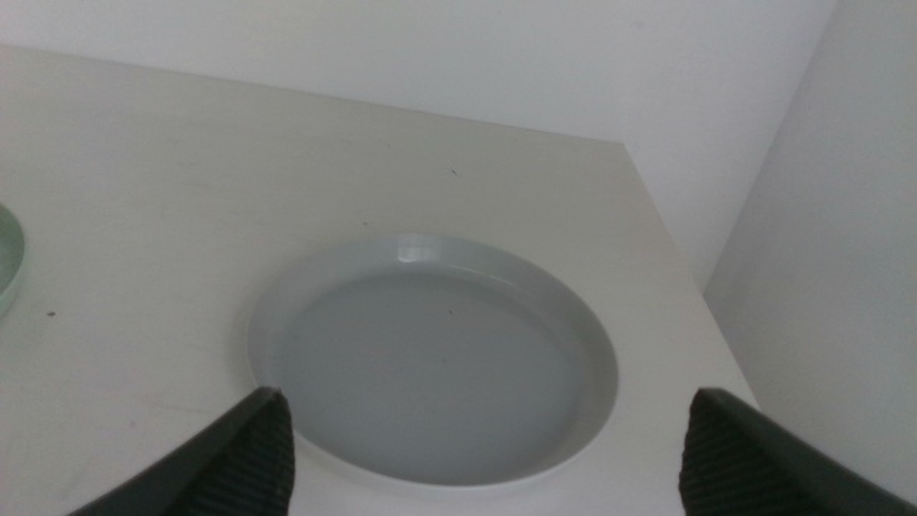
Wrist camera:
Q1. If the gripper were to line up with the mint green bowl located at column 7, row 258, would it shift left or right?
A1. Left, I think.

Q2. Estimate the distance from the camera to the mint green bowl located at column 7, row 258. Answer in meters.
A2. Looks like 0.352 metres.

